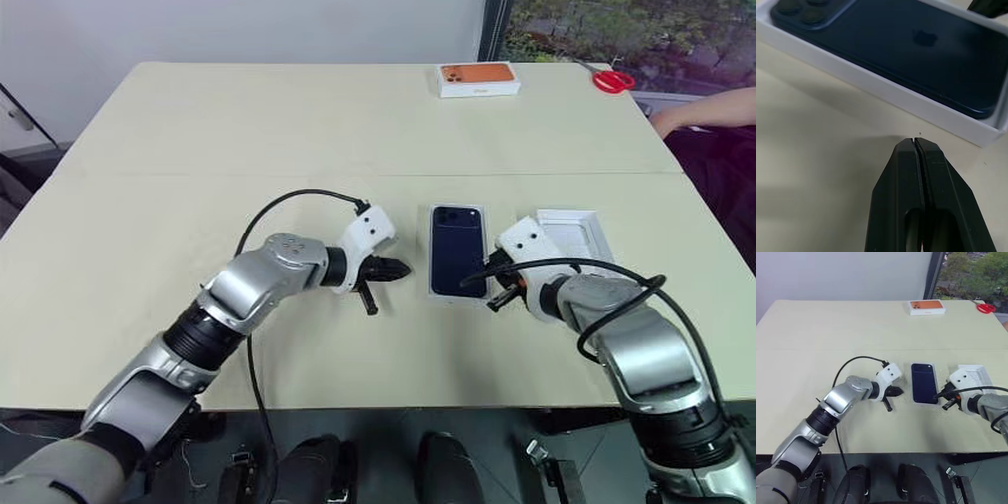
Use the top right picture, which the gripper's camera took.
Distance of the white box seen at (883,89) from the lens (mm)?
about 118 millimeters
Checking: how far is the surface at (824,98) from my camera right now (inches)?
about 5.0 inches
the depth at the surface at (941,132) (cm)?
about 11.9 centimeters
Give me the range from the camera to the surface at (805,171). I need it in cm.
about 10.6 centimeters
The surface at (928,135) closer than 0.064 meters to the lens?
no
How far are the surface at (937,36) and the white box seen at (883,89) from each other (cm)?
about 5.1 centimeters
